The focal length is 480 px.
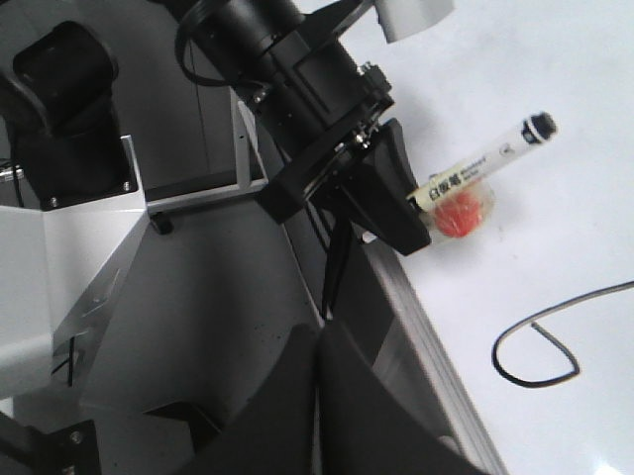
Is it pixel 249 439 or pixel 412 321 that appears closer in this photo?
pixel 249 439

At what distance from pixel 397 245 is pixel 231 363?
973mm

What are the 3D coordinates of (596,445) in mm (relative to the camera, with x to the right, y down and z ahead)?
(147, 116, 260)

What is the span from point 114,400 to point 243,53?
1069 mm

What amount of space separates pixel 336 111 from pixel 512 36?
180 mm

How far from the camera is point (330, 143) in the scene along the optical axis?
0.797ft

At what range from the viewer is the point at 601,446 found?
258 mm

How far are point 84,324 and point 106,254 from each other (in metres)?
0.083

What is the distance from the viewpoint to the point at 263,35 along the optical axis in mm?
252

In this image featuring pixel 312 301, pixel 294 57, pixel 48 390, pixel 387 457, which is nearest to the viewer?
pixel 387 457

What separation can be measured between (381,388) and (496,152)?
19.5 centimetres

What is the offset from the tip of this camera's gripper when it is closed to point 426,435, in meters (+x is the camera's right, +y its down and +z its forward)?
(0.014, -0.003, -0.049)

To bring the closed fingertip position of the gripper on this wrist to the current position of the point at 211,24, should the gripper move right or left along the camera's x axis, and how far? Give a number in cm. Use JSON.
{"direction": "left", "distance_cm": 5.8}

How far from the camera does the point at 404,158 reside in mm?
275

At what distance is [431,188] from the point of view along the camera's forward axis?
270mm

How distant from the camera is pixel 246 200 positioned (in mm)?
1430

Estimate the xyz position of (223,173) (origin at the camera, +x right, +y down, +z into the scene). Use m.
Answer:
(-0.269, -0.147, 1.338)

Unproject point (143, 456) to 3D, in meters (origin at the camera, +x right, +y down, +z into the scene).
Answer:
(-0.243, 0.314, 0.668)

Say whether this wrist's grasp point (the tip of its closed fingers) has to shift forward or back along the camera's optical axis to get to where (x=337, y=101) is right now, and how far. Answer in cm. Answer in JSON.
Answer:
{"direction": "forward", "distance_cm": 13.8}

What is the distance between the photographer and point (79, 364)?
54.2 cm

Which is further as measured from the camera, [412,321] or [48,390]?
[48,390]

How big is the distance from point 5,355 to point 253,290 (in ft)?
3.407

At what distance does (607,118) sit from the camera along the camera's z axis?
299mm

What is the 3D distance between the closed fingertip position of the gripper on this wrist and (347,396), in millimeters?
38

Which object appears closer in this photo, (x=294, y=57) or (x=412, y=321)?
(x=294, y=57)

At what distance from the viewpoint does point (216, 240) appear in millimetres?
1364

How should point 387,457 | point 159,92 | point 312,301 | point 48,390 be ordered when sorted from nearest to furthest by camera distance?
point 387,457 < point 48,390 < point 312,301 < point 159,92
